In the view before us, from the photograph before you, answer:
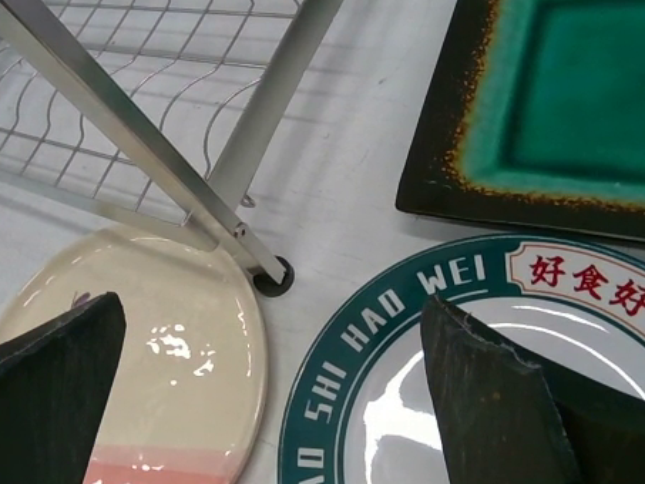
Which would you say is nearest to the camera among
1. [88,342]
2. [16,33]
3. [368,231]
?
[88,342]

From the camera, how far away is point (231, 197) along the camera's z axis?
28.6cm

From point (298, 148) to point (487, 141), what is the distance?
0.394 feet

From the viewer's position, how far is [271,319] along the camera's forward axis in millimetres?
312

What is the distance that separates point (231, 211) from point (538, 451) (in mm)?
199

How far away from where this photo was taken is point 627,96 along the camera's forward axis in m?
0.288

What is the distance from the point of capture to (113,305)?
141 millimetres

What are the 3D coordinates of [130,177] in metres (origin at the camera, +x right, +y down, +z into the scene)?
(-0.140, -0.047, 0.400)

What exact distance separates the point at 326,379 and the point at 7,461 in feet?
0.631

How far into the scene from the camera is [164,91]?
0.430 meters

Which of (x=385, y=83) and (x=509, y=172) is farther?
(x=385, y=83)

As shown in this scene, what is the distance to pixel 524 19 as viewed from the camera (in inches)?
12.90

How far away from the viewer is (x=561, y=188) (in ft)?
0.902

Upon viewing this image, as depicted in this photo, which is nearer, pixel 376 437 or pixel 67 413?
pixel 67 413

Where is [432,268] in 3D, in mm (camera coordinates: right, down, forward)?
(53, 13, 275)

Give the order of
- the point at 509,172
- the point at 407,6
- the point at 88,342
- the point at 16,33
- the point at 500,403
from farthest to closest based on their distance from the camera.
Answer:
the point at 407,6, the point at 509,172, the point at 16,33, the point at 88,342, the point at 500,403

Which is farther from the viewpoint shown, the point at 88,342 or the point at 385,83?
the point at 385,83

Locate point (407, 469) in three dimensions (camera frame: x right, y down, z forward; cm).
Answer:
(3.8, 10.1, 24.9)

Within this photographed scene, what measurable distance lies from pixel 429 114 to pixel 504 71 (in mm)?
49

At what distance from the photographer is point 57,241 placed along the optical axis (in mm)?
398

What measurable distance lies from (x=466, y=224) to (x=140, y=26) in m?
0.351

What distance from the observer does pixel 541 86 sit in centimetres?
30.6

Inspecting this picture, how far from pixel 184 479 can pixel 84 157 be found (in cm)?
26.4
